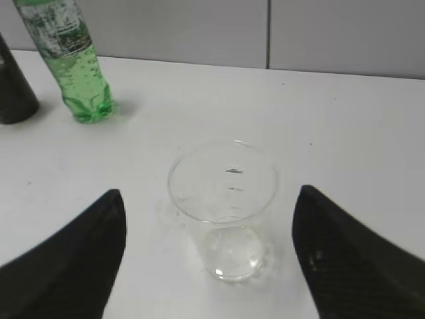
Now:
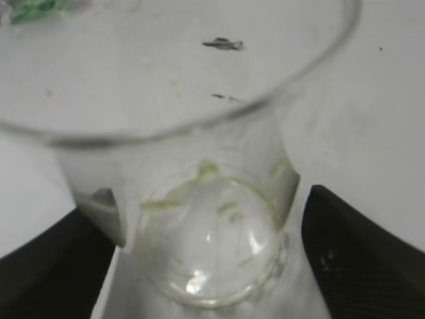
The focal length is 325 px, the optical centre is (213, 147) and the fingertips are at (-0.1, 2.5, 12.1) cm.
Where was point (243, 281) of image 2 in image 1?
[249, 269]
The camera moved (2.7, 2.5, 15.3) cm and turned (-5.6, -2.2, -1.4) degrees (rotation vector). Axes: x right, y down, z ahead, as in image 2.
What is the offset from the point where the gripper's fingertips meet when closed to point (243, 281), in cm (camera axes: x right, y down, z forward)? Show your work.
In image 1: (249, 269)
Lens distortion: small
Corrected for the turn = (249, 269) rotated by (5.6, 2.2, 1.4) degrees = (258, 235)
Parallax in y = 235 - 281 = -46 px
Pixels from centre = 235 - 147 = 88 px
Depth = (focal length * move down - pixels from centre * move ahead) / parallax = (325 * 2.5 - 88 * 15.3) / (-46) = (812.5 - 1346.4) / (-46) = -533.9 / (-46) = 11.6 cm
Right of the camera = (x - centre x) * depth / focal length = (243 - 213) * 11.6 / 325 = 1.1 cm
Down from the camera = (y - centre y) * depth / focal length = (281 - 147) * 11.6 / 325 = 4.8 cm
From the fingertips = (right, down, depth) - fingertips = (1.1, 4.8, 11.6) - (-0.1, 2.5, 12.1) = (1.2, 2.3, -0.5) cm
Between the fingers? no
